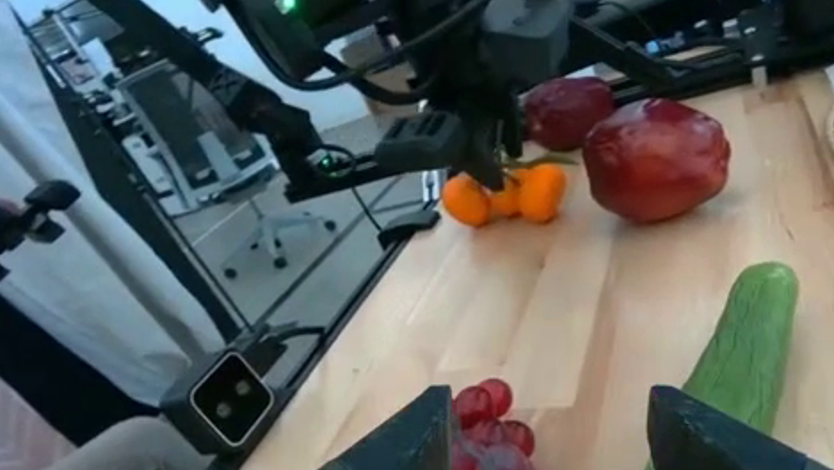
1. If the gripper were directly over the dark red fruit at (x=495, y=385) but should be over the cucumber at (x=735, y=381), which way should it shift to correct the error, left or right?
right
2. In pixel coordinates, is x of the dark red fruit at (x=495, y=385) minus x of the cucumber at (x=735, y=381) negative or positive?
negative
